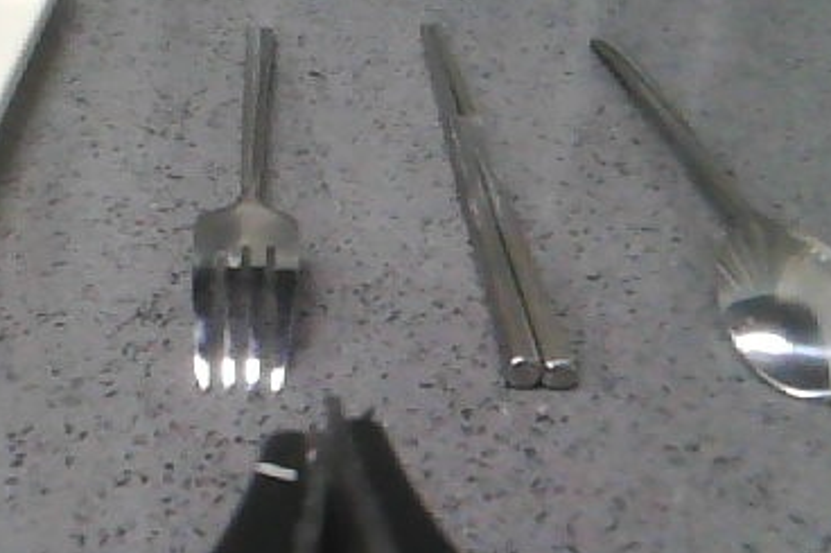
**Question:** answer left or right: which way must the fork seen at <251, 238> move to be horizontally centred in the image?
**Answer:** right

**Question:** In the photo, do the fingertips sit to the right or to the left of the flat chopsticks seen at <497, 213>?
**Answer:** left

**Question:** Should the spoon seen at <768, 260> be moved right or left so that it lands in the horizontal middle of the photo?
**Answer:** left

